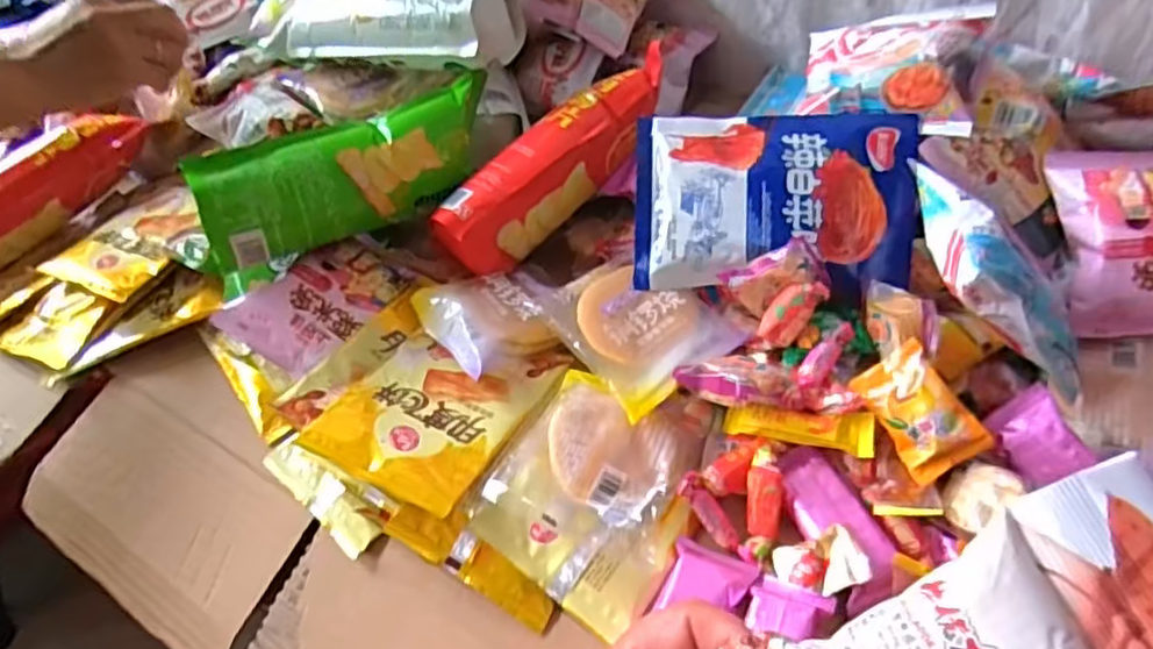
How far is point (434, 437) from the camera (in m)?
0.44
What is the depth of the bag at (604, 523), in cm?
41.9
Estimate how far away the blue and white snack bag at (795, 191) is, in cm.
47.5
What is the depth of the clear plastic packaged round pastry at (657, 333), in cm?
46.8
